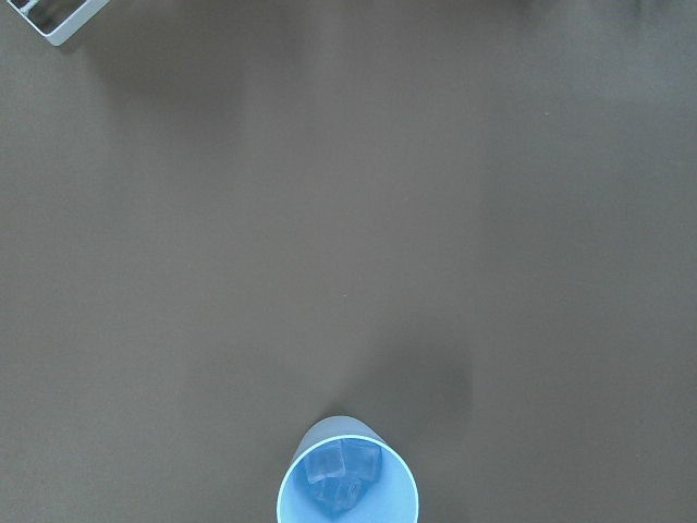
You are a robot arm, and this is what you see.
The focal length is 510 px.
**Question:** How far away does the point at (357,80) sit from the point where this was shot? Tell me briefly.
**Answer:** Estimated at 36.5 cm.

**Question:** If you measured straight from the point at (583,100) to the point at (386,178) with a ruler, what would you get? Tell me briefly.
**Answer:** Roughly 16.2 cm.

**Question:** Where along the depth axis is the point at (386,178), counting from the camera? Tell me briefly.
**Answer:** Close to 36.4 cm.

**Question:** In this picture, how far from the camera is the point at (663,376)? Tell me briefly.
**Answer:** 37.6 cm.

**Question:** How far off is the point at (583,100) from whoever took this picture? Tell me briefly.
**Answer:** Roughly 37.9 cm.

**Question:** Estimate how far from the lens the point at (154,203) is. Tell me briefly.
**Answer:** Somewhere near 34.9 cm.

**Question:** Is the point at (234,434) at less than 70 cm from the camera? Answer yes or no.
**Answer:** yes

